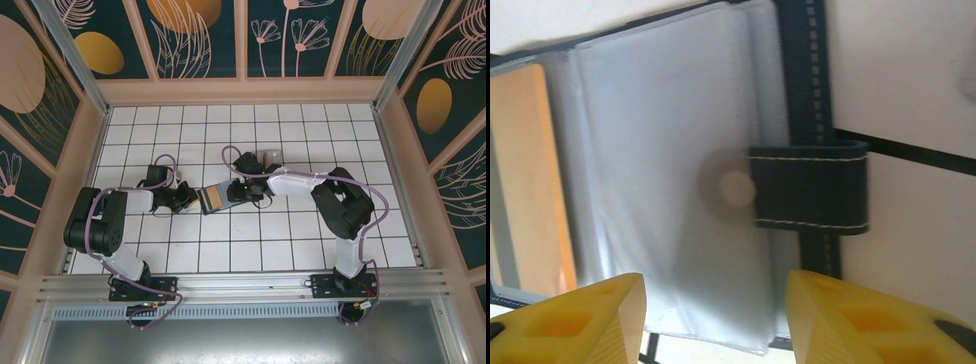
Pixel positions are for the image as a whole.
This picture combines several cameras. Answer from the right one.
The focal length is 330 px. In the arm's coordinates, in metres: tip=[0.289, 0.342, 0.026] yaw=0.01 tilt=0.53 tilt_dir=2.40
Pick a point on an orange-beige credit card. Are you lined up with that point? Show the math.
Orange-beige credit card: at (526, 181)
Where the gripper would land: (720, 284)
Offset right in the image ≈ -0.077 m
Offset up in the image ≈ 0.027 m
Image right, in the arm's axes = (cos(yaw), sin(yaw)) = (cos(0.01), sin(0.01)) = (1.000, 0.010)
Image up, in the arm's axes = (-sin(yaw), cos(yaw)) = (-0.010, 1.000)
Move = offset right × image right + offset up × image up = -0.077 × (1.000, 0.010) + 0.027 × (-0.010, 1.000) = (-0.077, 0.026) m
Target = tip + move = (0.289, 0.342) + (-0.077, 0.026) = (0.212, 0.368) m
Distance to move = √((-0.077)² + 0.026²) = 0.081 m
Lined up (within 0.02 m)? 0.081 ≥ 0.02, so no
